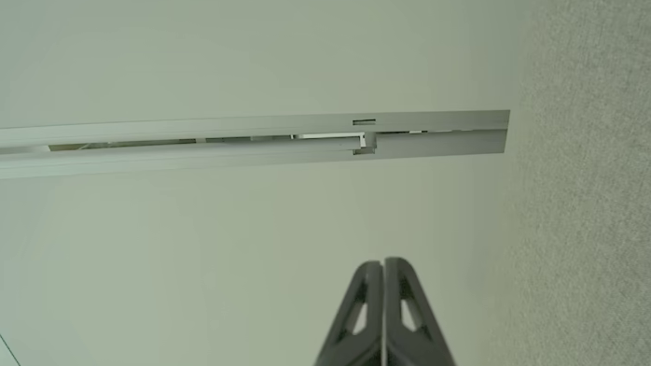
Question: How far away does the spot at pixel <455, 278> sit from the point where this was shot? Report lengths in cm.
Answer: roughly 85.9 centimetres

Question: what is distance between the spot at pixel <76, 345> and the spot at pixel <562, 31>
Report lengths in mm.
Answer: roughly 1063 millimetres

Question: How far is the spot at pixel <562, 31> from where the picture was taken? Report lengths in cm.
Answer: roughly 28.2 centimetres

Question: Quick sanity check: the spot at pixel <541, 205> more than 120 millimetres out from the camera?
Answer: yes

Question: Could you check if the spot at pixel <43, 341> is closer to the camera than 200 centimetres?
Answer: yes

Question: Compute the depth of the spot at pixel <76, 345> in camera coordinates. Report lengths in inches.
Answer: roughly 38.6 inches

